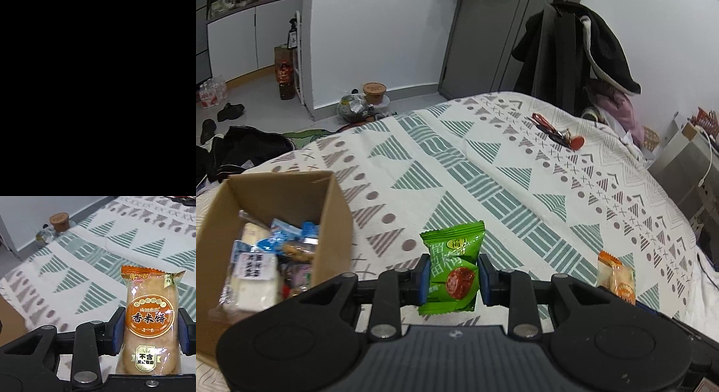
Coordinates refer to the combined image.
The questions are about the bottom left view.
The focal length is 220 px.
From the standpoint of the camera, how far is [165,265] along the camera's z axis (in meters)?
0.399

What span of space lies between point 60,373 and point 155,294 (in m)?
0.236

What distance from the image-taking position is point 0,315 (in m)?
0.323

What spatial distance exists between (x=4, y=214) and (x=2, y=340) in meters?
1.247

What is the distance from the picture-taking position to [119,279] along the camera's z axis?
42.7cm

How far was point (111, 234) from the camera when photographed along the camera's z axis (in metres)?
0.535

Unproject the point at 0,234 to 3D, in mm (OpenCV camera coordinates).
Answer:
(-804, -427, 1642)

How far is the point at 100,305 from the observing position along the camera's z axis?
39.5 cm

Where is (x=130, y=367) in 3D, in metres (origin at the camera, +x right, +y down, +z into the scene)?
(0.016, 0.039, 0.115)

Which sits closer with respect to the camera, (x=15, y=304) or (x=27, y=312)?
(x=27, y=312)

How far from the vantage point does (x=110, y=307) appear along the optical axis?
38.2 cm

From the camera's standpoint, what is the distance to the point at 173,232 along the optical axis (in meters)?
0.468

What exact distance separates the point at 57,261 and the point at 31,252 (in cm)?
108.4

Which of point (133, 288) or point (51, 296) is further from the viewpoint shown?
point (51, 296)

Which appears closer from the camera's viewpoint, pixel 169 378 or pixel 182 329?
pixel 169 378

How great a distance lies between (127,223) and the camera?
0.550m

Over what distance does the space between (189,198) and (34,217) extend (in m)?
1.174
